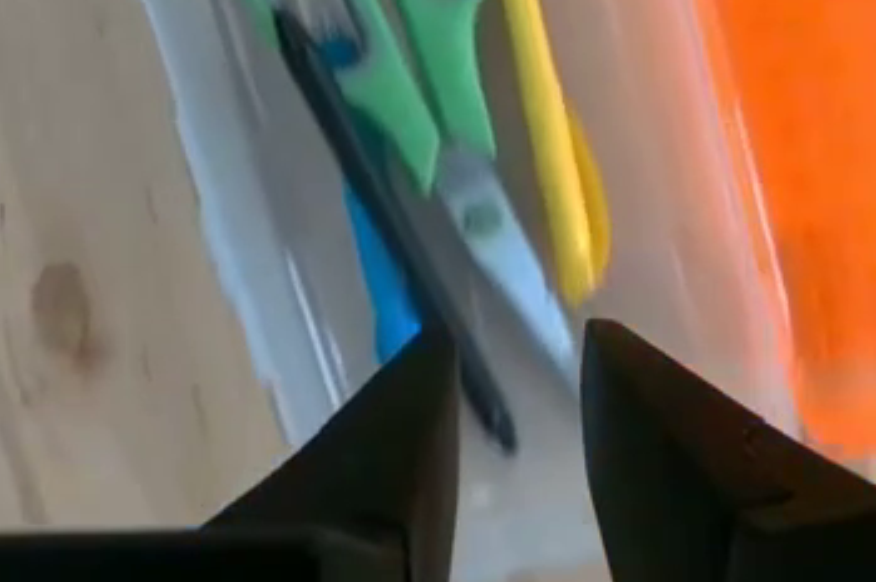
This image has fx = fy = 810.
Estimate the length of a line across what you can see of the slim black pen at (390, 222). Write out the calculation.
True size ≈ 14.3 cm
Opposite edges: (276, 10), (513, 449)
Apparent size = sqrt((513 - 276)^2 + (449 - 10)^2) = 499 px
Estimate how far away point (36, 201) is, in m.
0.235
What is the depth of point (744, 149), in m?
0.239
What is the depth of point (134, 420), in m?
0.244
